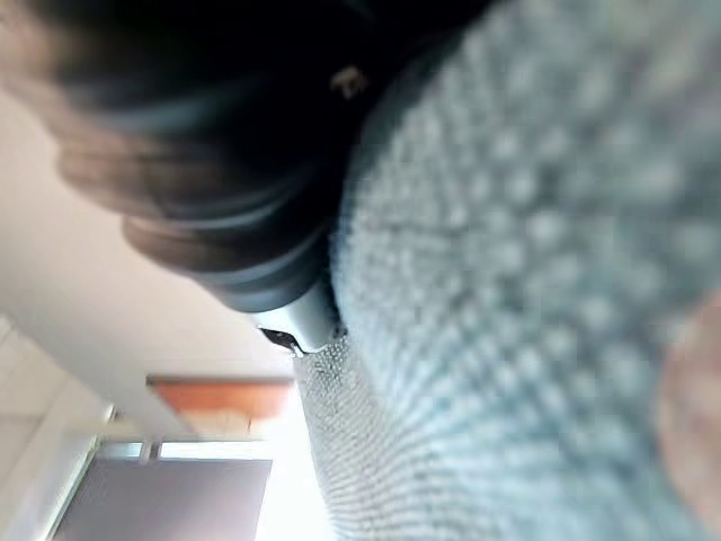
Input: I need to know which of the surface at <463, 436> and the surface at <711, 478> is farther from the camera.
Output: The surface at <463, 436>, by depth.
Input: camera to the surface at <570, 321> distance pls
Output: That's 0.045 m.
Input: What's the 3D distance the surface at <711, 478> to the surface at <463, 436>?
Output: I'd say 0.033 m.
